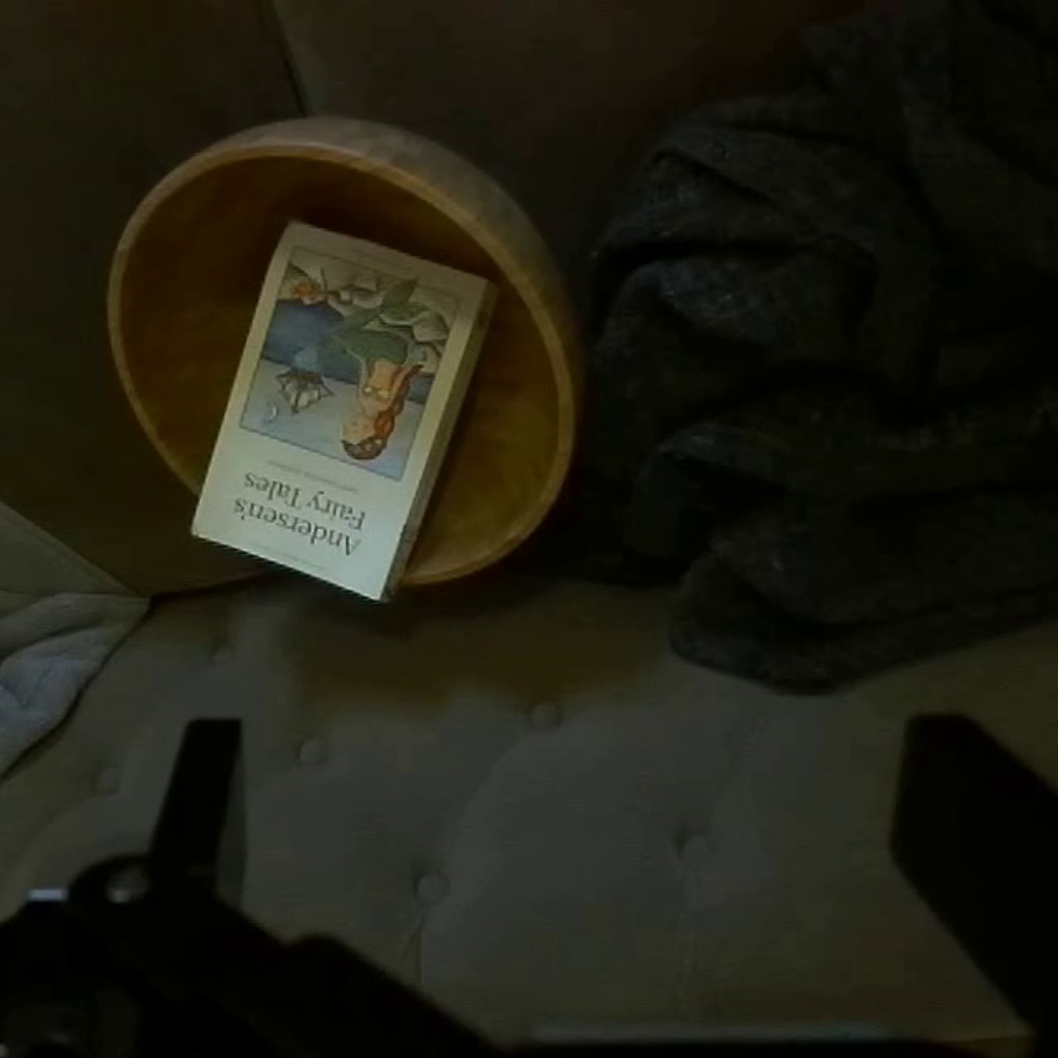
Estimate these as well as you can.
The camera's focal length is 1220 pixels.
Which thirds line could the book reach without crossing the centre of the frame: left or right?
left

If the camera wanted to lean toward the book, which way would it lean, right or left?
left

